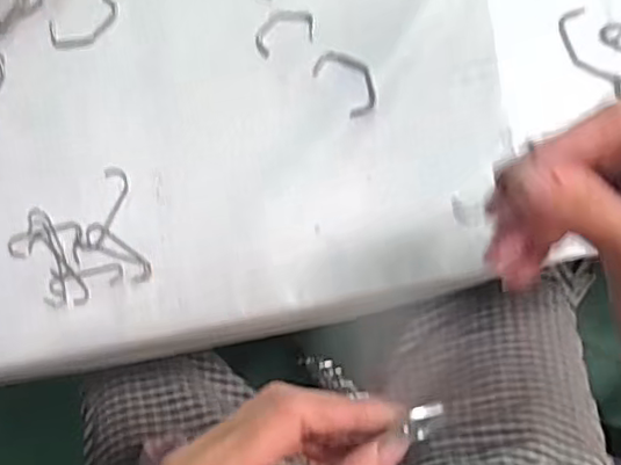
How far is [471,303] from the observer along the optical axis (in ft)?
2.15

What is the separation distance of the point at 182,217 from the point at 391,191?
0.356 feet

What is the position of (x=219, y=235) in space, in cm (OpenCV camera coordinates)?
(-4.9, 0.3, 37.5)

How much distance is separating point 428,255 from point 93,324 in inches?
6.99

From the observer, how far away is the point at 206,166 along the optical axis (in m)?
0.38

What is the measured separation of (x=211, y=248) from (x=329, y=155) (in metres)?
0.08

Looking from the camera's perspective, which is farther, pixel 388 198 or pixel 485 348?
pixel 485 348

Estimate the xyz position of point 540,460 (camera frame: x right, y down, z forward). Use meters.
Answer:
(0.146, 0.151, 0.482)

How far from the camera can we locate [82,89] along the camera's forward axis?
1.242 feet

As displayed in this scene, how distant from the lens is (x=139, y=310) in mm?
367

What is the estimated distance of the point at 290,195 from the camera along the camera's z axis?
14.99 inches

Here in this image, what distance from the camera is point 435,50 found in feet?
1.29

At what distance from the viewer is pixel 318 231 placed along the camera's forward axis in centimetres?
38.1

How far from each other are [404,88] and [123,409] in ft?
1.00

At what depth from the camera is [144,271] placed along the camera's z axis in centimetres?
37.0

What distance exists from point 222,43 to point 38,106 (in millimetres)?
103

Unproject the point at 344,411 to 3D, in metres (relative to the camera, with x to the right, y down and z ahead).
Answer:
(0.011, 0.065, 0.258)

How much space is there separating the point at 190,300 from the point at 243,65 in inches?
4.97

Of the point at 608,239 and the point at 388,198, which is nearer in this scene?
the point at 608,239

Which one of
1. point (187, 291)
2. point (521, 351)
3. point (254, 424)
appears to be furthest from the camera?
point (521, 351)

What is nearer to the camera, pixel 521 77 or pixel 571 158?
pixel 571 158

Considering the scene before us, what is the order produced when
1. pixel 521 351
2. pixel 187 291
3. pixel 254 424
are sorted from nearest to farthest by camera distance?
pixel 254 424 < pixel 187 291 < pixel 521 351

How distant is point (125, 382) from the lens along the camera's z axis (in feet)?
1.74
